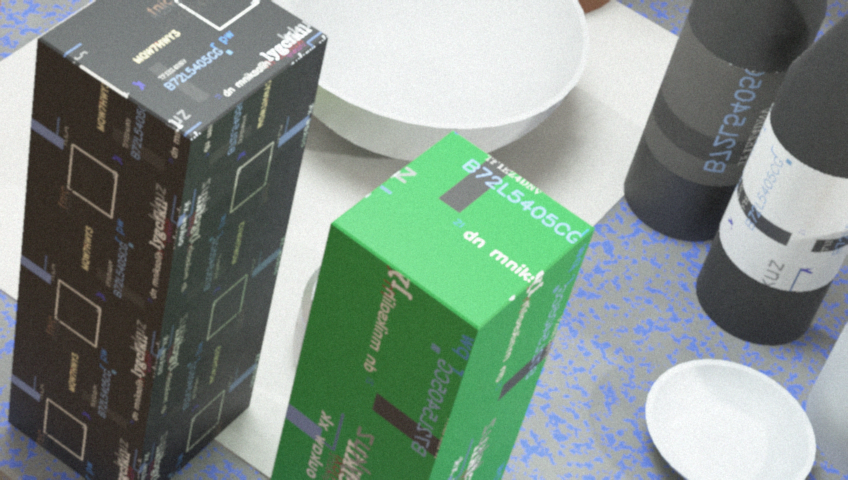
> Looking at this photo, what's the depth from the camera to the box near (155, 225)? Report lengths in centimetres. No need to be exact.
Estimated at 71 centimeters.
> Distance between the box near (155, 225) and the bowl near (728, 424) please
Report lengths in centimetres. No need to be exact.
Approximately 33 centimeters.
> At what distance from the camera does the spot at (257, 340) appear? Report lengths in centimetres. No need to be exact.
84 centimeters.
